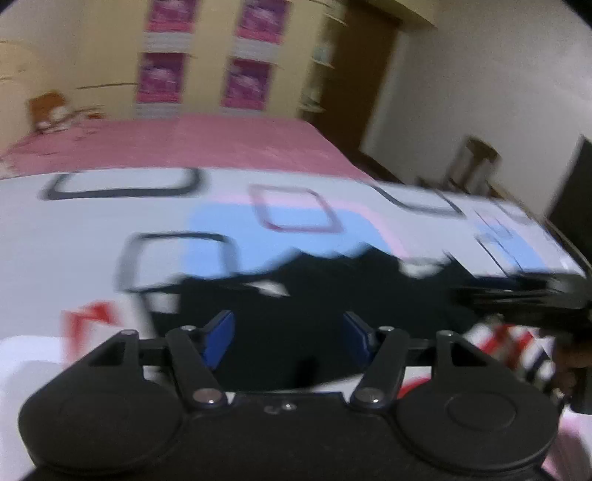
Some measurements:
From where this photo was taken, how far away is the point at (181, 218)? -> about 30.0 cm
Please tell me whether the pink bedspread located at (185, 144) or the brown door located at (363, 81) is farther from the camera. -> the brown door
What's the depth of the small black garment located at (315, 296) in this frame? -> about 25.1 cm
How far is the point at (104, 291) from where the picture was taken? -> about 19.5 cm
